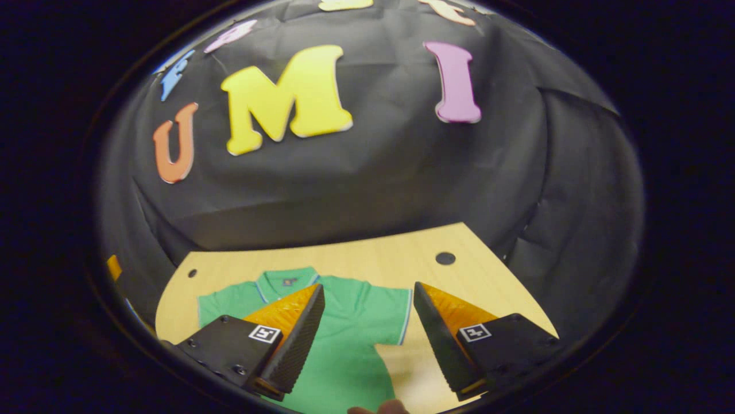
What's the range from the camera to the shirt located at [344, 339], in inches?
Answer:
10.1 inches
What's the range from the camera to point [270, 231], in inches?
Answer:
20.0 inches
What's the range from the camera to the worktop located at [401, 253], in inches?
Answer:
18.9 inches
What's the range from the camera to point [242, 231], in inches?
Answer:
19.4 inches
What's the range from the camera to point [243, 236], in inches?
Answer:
19.8 inches
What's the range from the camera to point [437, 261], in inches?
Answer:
17.0 inches
